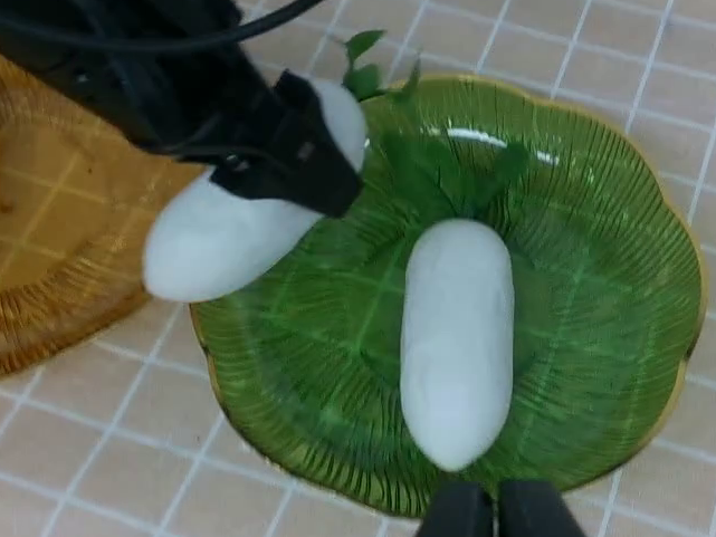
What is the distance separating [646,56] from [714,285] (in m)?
0.161

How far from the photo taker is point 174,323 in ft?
1.756

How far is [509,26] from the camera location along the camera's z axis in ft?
2.046

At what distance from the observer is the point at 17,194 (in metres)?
0.582

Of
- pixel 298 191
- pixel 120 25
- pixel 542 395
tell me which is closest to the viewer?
pixel 120 25

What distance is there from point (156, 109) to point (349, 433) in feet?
0.629

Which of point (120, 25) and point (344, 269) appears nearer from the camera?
point (120, 25)

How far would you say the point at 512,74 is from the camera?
60.3cm

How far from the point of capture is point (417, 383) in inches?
18.23

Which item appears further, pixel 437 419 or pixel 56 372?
pixel 56 372

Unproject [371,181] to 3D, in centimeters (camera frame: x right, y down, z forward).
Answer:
(0.7, -4.8, 55.6)

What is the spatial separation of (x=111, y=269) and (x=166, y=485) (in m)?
0.125

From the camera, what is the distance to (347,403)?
19.85 inches

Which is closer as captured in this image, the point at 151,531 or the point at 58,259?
the point at 151,531

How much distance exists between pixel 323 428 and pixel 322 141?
14.6 centimetres

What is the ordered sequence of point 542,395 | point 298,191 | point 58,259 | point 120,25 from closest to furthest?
point 120,25 < point 298,191 < point 542,395 < point 58,259

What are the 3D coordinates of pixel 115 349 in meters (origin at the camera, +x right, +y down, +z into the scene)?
(-0.122, 0.042, 0.529)

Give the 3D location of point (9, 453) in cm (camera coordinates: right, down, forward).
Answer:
(-16.5, 8.9, 50.3)

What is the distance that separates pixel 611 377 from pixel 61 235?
0.302 m

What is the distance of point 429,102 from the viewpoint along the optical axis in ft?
1.803

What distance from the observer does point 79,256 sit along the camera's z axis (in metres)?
0.559

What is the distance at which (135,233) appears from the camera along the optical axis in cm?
56.1

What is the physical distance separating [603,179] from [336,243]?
147 mm
